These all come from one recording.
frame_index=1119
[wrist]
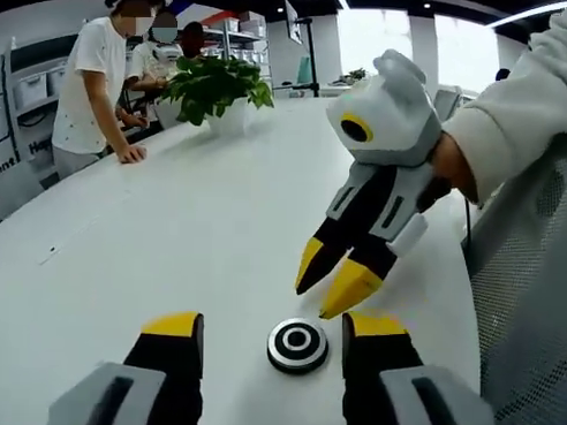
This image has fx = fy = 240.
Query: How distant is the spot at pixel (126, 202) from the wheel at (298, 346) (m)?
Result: 0.437
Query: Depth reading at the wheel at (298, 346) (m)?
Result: 0.149
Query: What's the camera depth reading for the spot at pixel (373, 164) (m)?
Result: 0.199
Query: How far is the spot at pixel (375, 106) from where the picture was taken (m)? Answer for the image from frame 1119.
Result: 0.142
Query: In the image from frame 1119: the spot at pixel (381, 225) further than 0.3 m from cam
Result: No
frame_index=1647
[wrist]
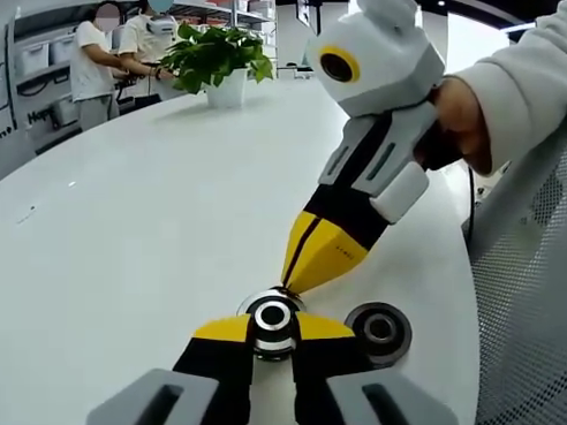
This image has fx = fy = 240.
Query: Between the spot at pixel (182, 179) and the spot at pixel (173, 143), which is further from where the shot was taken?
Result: spot at pixel (173, 143)
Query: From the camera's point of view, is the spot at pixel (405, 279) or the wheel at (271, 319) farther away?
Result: spot at pixel (405, 279)
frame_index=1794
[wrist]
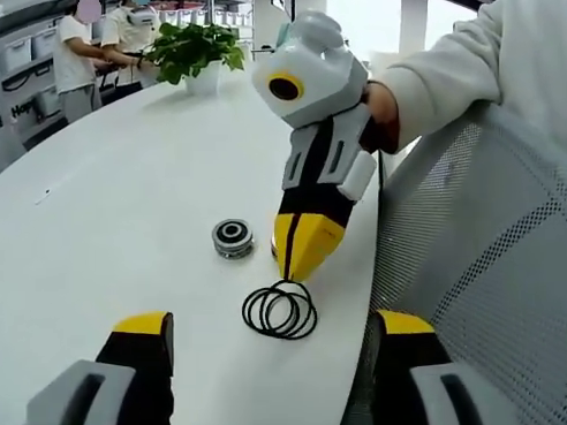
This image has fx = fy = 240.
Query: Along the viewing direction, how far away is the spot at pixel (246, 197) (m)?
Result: 0.318
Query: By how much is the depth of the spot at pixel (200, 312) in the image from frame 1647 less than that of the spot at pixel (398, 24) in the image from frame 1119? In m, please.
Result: 3.234
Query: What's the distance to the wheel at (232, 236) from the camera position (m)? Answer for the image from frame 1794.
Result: 0.237
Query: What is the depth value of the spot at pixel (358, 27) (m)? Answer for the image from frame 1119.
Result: 3.725
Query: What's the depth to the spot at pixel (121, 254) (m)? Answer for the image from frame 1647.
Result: 0.193
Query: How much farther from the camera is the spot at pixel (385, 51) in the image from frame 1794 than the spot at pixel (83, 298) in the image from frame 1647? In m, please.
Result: 3.656
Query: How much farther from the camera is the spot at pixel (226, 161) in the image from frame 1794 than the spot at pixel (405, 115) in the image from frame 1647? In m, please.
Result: 0.273
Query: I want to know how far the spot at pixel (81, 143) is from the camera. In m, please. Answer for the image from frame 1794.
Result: 0.520
